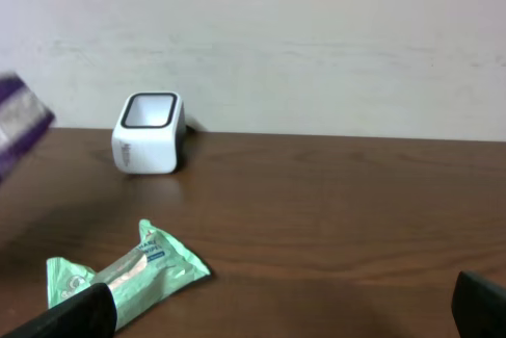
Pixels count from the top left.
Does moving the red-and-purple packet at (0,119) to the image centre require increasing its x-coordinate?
yes
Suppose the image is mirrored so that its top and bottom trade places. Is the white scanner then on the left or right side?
left
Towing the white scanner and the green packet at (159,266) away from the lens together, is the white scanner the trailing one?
no
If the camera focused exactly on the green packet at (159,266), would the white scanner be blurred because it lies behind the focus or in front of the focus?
behind the focus
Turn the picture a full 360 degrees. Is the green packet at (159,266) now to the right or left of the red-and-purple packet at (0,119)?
right
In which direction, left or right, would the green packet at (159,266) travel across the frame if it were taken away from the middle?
left
